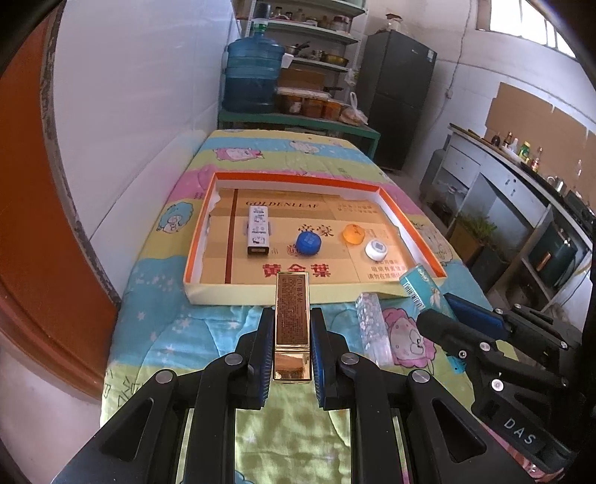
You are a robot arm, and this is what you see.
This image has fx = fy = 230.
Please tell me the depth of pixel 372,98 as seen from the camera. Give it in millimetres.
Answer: 1621 millimetres
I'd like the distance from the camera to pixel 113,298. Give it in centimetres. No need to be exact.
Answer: 18 centimetres
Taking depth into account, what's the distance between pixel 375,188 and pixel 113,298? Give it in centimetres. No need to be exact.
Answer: 44 centimetres
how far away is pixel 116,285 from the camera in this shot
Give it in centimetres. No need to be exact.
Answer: 18 centimetres
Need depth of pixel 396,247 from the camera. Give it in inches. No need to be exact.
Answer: 13 inches
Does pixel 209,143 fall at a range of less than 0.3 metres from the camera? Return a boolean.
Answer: false
